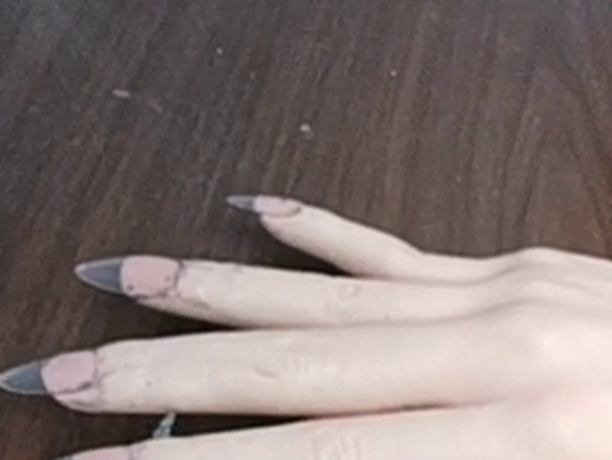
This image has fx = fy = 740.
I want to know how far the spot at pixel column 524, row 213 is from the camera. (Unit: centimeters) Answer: 20.9
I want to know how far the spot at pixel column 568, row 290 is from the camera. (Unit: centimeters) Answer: 15.5
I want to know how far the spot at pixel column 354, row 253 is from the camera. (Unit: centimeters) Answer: 17.2
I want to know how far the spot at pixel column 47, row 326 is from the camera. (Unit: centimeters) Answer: 16.1
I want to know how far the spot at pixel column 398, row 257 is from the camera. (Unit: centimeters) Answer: 17.0
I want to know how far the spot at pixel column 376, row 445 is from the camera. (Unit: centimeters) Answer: 12.7
